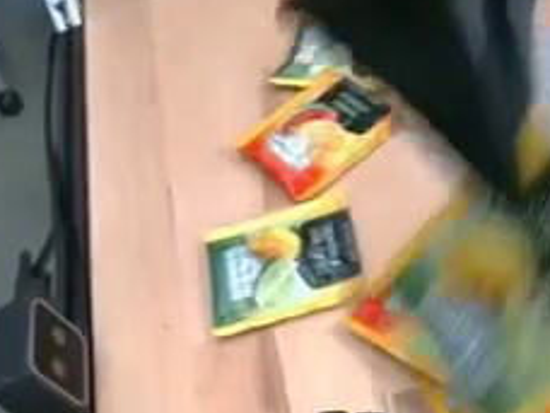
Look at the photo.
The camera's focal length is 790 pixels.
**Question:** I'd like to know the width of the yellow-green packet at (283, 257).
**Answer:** roughly 7.7 centimetres

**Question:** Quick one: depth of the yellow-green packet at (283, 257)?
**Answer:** roughly 39.4 centimetres

